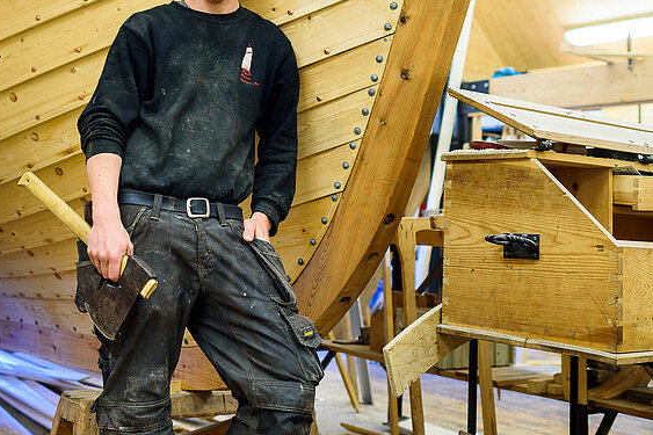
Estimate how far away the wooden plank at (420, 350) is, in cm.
180.5
